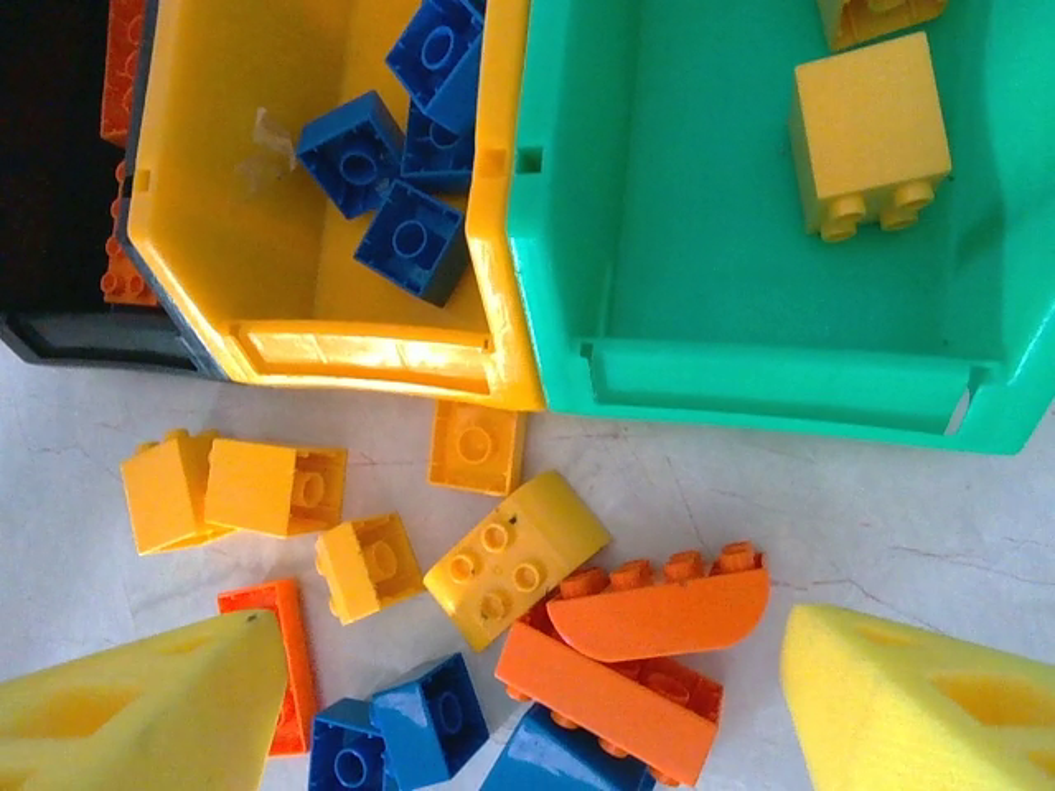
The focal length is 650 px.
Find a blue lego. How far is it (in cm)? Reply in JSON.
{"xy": [350, 147], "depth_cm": 22.4}
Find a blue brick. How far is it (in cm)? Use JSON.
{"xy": [431, 724], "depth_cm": 20.2}
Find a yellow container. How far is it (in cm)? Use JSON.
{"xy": [239, 238], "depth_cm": 21.4}
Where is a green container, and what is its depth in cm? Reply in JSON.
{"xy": [683, 297], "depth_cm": 21.2}
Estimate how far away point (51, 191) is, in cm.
27.2
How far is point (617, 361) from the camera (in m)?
0.176
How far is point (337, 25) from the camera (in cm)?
25.0
